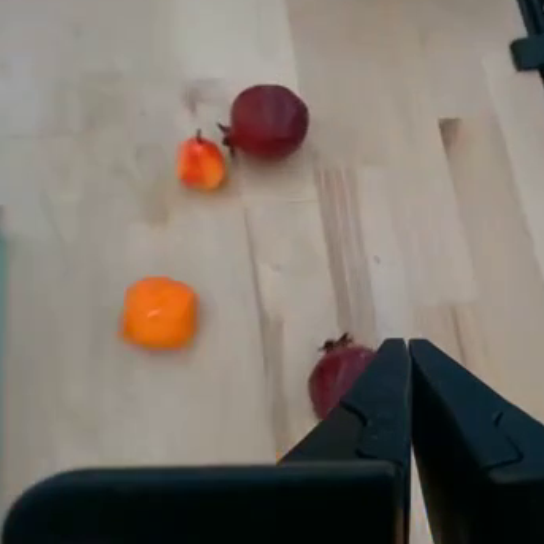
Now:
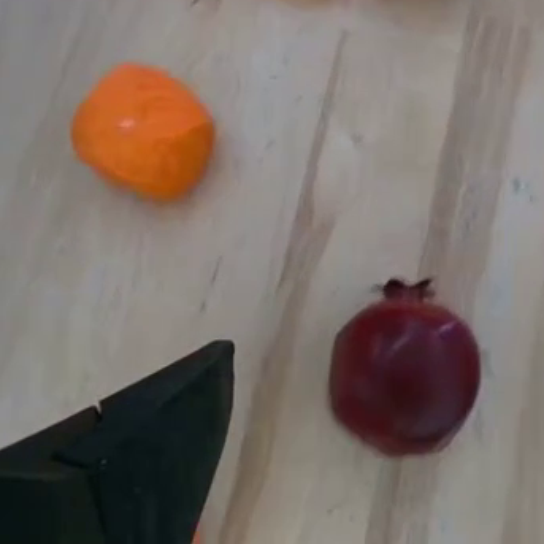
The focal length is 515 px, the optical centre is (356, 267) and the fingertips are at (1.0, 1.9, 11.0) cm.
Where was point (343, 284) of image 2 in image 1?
[300, 354]
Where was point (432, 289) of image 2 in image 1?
[349, 338]
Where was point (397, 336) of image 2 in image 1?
[338, 372]
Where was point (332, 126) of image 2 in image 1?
[259, 266]
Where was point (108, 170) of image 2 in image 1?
[149, 341]
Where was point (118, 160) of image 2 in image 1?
[155, 334]
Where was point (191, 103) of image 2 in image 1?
[182, 288]
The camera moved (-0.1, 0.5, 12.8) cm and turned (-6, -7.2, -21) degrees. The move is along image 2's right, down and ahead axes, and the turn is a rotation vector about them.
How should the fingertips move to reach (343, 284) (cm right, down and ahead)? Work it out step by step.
In image 1: (300, 354)
Lens distortion: small
With the camera's turn undone = (300, 354) rotated by (6, 7.2, 21) degrees = (347, 286)
Parallax in x = 347 − 343 = 4 px, too small to triangulate
Depth ≈ 18.1 cm
Right of the camera = (x − centre x) × depth / focal length = (343 − 356) × 18.1 / 515 = -0.5 cm
Down from the camera = (y − centre y) × depth / focal length = (284 − 267) × 18.1 / 515 = 0.6 cm
From the fingertips = (right, down, depth) − fingertips = (-0.5, 0.6, 18.1) − (1.0, 1.9, 11.0) = (-1.5, -1.3, 7.1) cm
Would closing now pinch that exact spot? no
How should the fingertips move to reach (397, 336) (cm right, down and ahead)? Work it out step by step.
In image 1: (338, 372)
Lens distortion: small, but the point shifts too little to triangulate reliably
Depth ≈ 14.4 cm
Right of the camera = (x − centre x) × depth / focal length = (397 − 356) × 14.4 / 515 = 1.1 cm
Down from the camera = (y − centre y) × depth / focal length = (336 − 267) × 14.4 / 515 = 1.9 cm
From the fingertips = (right, down, depth) − fingertips = (1.1, 1.9, 14.4) − (1.0, 1.9, 11.0) = (0.1, 0.0, 3.4) cm
Would closing now pinch that exact spot? no
